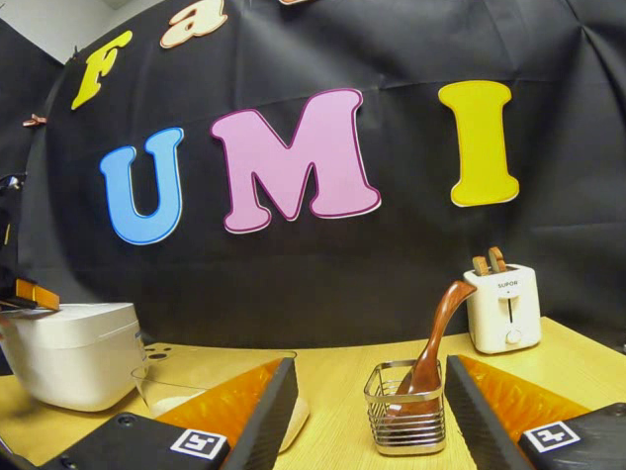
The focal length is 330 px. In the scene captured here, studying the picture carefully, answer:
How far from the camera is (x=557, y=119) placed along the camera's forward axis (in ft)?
1.64

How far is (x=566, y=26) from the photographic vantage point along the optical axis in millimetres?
433

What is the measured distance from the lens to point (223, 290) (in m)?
0.77

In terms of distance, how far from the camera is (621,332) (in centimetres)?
43.8

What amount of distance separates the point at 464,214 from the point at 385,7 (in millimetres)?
643

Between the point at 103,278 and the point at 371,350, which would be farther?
the point at 103,278

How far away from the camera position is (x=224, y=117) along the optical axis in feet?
2.27

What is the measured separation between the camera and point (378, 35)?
607mm

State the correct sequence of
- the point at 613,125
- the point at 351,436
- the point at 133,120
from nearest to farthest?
1. the point at 351,436
2. the point at 613,125
3. the point at 133,120

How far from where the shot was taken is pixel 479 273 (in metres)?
0.56

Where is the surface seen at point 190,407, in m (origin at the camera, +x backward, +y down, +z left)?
(-0.098, 0.074, 0.050)

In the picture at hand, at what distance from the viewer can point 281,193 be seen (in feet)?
2.23

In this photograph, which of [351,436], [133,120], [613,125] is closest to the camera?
[351,436]

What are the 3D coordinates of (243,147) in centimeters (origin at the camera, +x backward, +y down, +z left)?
(-68.5, -22.3, 16.4)

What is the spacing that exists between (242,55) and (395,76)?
40.2 centimetres

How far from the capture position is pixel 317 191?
667 mm

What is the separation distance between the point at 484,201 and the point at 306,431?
0.60m

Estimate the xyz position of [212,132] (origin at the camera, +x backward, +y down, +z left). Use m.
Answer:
(-0.700, -0.276, 0.253)

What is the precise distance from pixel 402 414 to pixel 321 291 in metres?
0.49

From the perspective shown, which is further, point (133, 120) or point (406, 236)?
point (133, 120)

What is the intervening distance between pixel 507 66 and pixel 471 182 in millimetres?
339

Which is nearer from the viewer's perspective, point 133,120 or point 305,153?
point 305,153

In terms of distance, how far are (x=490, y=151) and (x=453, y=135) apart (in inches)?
3.57
